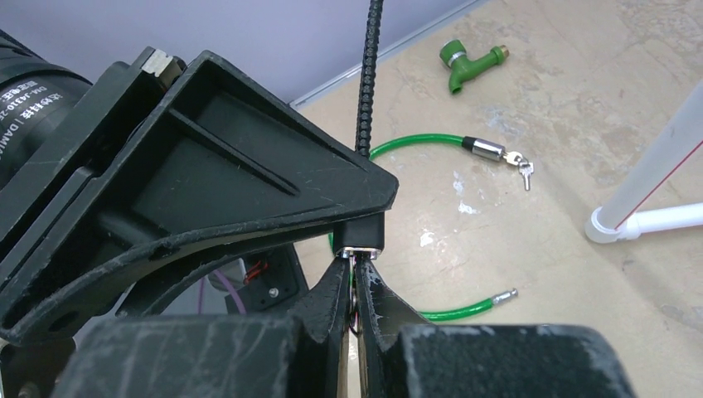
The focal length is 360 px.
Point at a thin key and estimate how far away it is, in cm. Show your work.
Position in the image: (526, 167)
Edges: (526, 159), (526, 190)
Size in pixels = 190 - 159 = 31 px
Actual size ≈ 4.4 cm
Distance = focal length · actual size / size in pixels = 360 · 4.4 / 31 = 51.1 cm
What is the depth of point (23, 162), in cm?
11.7
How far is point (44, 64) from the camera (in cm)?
13.4
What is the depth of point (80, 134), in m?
0.110
